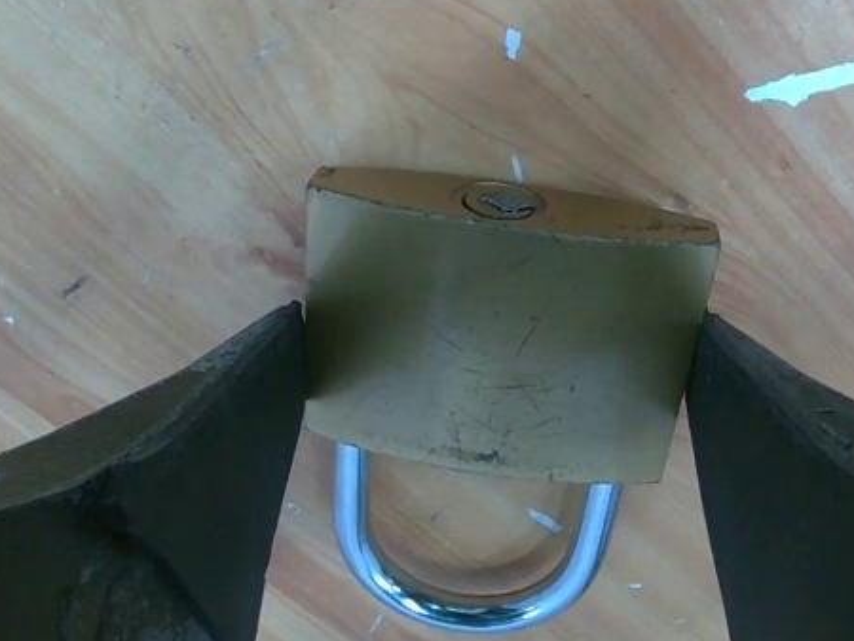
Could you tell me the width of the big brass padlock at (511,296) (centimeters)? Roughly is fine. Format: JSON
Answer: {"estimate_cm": 6}
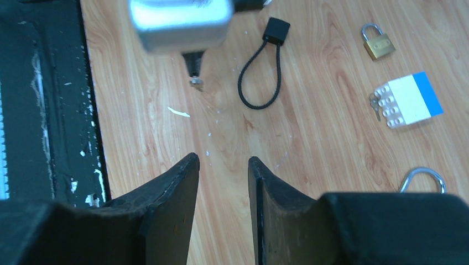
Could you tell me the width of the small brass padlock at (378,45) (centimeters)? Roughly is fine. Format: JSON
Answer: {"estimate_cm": 4}
